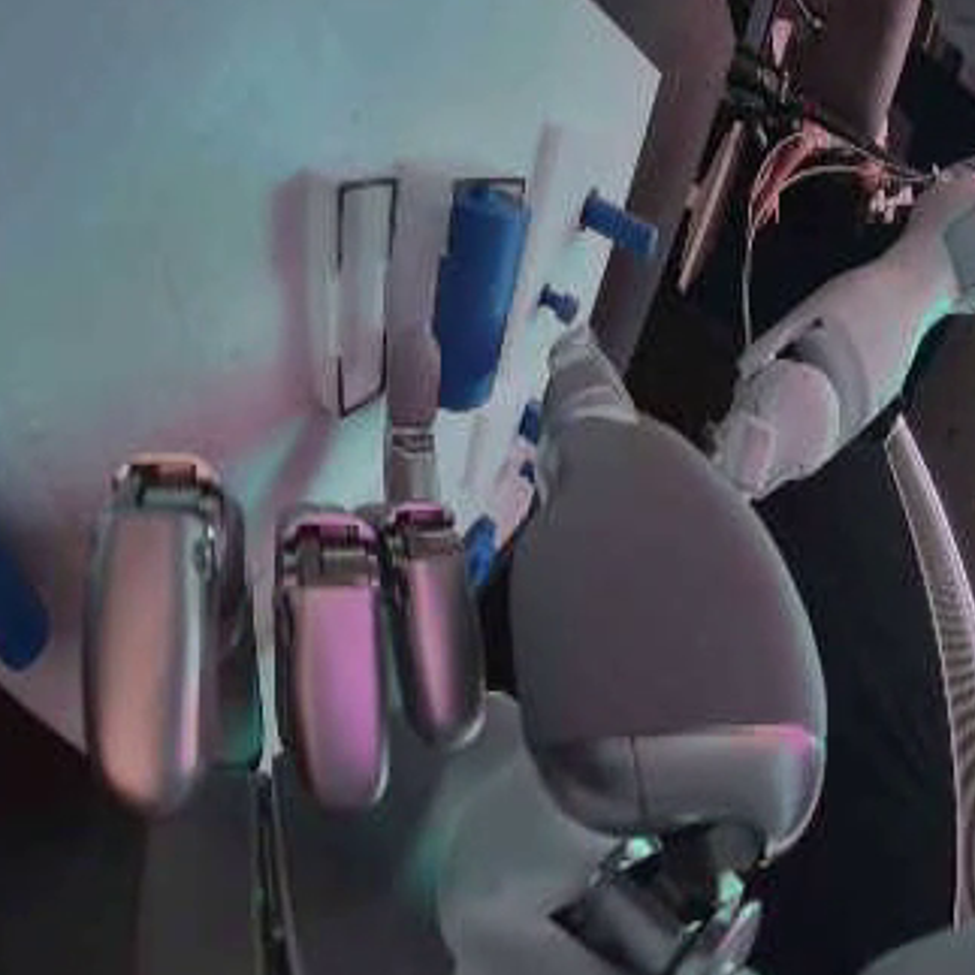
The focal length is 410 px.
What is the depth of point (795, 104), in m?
0.467
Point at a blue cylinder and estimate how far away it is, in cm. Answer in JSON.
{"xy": [475, 270], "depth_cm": 11.6}
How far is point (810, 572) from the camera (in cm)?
116.3
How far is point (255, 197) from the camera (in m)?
0.076
